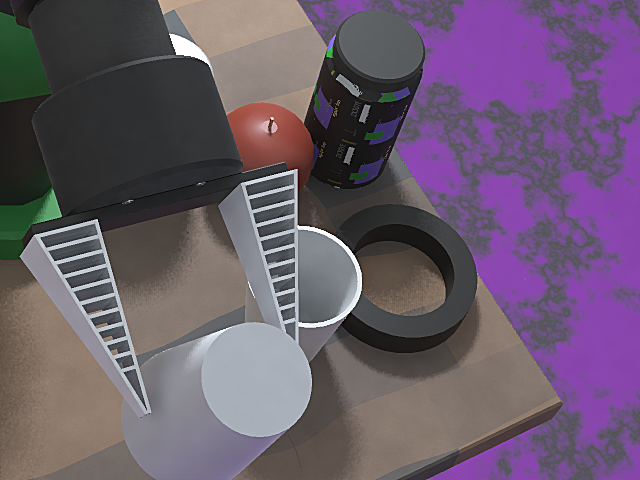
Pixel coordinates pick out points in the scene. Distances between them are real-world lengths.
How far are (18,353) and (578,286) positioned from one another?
113.4 centimetres

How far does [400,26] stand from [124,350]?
1.582ft

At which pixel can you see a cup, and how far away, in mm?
(217,402), 612 mm

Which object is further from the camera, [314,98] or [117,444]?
[314,98]

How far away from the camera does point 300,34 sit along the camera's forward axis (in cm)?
122.7

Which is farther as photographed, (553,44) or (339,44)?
(553,44)

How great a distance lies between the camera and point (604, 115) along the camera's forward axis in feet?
7.196

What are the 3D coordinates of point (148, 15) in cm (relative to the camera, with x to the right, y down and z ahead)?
(-7.5, -9.8, 67.2)

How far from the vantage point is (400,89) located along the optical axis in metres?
1.058

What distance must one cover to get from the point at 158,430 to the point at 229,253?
45.6 centimetres

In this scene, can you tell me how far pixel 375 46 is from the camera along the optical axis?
105.8cm

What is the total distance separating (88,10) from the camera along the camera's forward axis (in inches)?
26.02

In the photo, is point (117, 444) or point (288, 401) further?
point (117, 444)

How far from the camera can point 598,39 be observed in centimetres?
226.7

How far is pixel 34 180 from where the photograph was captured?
3.404 ft

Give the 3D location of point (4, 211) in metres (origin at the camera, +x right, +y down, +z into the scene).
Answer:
(-0.215, -0.019, 1.050)

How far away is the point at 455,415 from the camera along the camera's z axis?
1.076 m

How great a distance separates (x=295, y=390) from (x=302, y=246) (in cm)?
42.2
